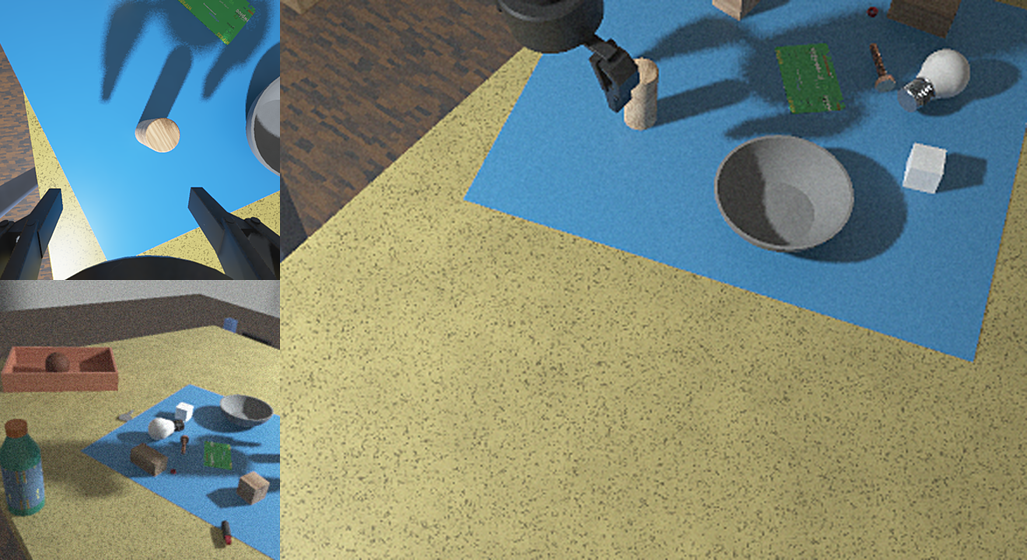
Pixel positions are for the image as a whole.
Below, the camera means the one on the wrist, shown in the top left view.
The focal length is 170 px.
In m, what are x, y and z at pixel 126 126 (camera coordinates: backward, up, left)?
(-0.215, 0.016, 0.018)

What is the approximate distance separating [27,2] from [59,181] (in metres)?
0.215

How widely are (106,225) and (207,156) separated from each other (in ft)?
0.526

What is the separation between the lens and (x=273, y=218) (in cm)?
26.2

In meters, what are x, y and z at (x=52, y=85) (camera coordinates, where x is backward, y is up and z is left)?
(-0.194, 0.067, 0.107)

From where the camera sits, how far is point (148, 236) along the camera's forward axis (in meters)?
0.232

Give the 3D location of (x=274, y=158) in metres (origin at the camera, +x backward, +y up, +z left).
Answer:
(-0.240, -0.024, -0.165)

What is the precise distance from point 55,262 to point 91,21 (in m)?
0.309

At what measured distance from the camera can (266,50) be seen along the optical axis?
9.40 inches

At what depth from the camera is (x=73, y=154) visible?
0.205 metres

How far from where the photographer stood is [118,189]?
21.9 cm

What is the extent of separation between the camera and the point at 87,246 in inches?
8.61

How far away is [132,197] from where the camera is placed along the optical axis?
223 millimetres

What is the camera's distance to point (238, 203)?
0.250 metres

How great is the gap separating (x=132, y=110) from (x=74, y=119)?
0.073m

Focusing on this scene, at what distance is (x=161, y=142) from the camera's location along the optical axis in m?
0.155
